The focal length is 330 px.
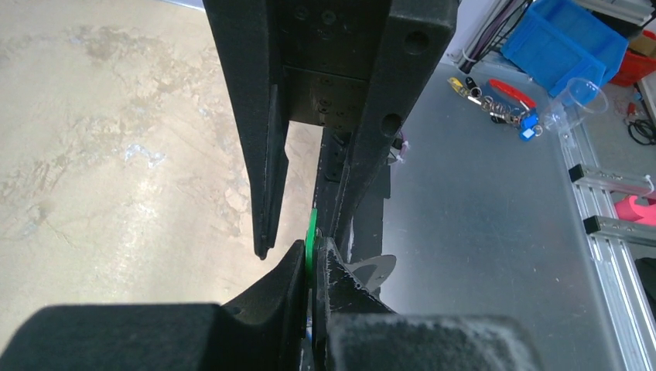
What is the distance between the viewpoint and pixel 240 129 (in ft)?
0.45

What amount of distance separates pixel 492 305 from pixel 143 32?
765 millimetres

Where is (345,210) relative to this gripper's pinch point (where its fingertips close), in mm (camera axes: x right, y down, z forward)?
(13, -14, 1)

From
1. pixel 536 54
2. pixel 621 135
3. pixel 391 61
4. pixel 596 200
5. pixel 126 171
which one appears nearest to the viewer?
pixel 391 61

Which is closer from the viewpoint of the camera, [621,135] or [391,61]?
[391,61]

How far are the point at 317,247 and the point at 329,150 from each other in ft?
1.50

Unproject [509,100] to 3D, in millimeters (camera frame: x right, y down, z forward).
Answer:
(390, -189, 730)

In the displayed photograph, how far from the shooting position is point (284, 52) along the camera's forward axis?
12.8 centimetres

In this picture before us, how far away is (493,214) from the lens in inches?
23.08

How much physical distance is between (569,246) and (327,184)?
44.9 centimetres

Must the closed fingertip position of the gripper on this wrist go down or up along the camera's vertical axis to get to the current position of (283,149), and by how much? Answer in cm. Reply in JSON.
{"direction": "up", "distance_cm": 4.3}

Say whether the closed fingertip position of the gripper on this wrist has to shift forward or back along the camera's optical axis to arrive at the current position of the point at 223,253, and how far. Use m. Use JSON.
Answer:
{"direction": "forward", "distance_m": 0.317}

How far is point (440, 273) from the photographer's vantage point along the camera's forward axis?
1.682 ft

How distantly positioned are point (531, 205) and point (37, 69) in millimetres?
876

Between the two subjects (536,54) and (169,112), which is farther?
(536,54)

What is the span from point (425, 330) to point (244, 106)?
4.61 inches

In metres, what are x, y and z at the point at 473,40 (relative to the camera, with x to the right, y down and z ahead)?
(0.304, -0.316, 0.715)

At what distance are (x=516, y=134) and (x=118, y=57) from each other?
2.542 ft

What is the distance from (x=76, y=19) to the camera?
23.36 inches

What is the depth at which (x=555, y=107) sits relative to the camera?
729mm

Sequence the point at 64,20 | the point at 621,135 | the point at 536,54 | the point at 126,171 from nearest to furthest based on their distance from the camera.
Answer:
the point at 126,171 < the point at 64,20 < the point at 536,54 < the point at 621,135

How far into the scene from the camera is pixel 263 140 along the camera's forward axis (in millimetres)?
137

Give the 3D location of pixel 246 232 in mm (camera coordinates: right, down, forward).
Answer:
(-125, 66, 486)

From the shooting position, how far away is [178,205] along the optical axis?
1.578ft

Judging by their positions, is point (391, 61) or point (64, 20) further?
point (64, 20)

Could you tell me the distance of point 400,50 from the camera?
0.11m

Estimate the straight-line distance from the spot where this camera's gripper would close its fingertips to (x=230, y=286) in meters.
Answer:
0.34
